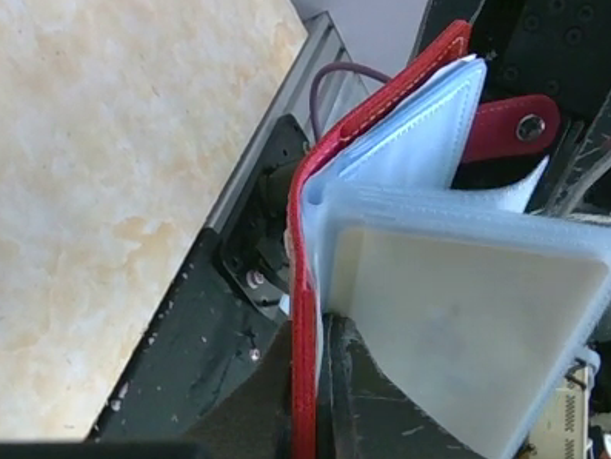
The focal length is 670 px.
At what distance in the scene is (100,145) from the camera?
39.1cm

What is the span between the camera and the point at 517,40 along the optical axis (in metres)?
0.22

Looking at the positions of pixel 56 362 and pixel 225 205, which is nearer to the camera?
pixel 56 362

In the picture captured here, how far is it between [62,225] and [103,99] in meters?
0.09

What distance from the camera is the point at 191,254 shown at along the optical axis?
0.44 m

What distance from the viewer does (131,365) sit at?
1.212 feet

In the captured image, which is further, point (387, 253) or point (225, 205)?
point (225, 205)

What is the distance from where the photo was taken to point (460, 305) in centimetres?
13.2

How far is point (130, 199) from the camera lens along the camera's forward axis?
400 millimetres

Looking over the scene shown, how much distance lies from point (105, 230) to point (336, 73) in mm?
414

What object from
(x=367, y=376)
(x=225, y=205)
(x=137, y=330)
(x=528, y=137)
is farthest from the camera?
(x=225, y=205)

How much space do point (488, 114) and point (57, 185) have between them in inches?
9.21

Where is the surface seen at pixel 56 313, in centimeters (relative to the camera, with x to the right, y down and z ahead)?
(-12.4, 4.2, 33.3)

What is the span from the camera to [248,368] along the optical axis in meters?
0.45

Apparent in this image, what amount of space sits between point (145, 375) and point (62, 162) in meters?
0.12

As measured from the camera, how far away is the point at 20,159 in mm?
337

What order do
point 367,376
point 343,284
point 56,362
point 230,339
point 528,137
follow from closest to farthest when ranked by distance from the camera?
point 367,376 → point 343,284 → point 528,137 → point 56,362 → point 230,339

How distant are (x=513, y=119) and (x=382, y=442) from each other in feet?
0.53

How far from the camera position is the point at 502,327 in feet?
0.44

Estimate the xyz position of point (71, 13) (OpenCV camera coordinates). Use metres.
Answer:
(-0.138, -0.127, 0.397)

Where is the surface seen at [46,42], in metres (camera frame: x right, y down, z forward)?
(-0.143, -0.104, 0.374)

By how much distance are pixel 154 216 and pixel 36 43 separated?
11.8 cm
